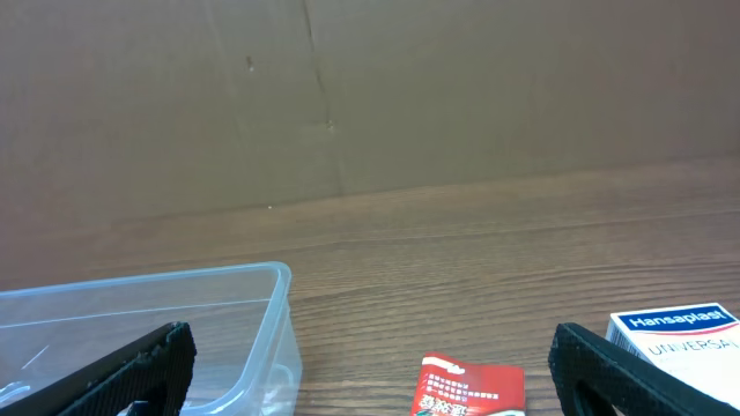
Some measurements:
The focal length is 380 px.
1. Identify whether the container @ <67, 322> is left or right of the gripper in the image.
Left.
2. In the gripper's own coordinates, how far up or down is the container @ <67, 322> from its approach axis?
Down by 16.8 cm.
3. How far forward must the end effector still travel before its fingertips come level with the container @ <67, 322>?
Approximately 19.2 cm.
